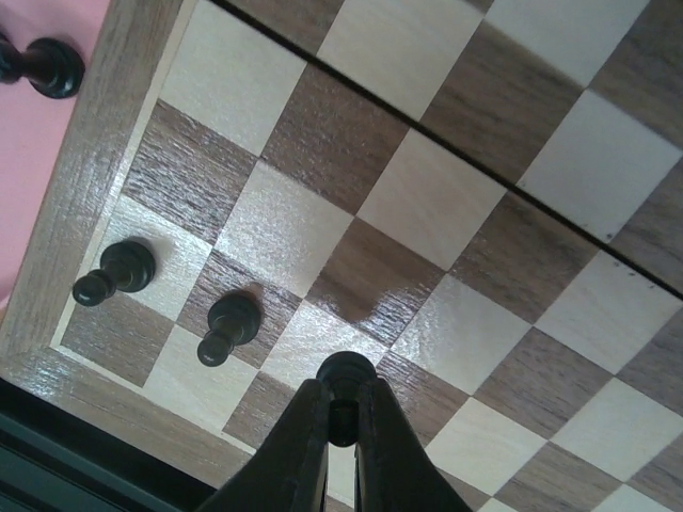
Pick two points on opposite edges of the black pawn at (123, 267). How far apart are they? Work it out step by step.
Actual span ≈ 2.3 cm
Edges: (74, 285), (152, 258)
Span in the image = √((152 - 74)² + (285 - 258)²) = 83 px
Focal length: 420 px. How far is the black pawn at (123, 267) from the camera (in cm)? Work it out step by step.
Distance = focal length · actual span / span in the image = 420 · 2.3 / 83 = 11.6 cm
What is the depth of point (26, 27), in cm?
12.9
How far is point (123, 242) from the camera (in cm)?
12.4
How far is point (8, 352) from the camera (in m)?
0.142
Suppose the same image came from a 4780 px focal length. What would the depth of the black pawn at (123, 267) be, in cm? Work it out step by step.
Distance = focal length · actual span / span in the image = 4780 · 2.3 / 83 = 132.5 cm
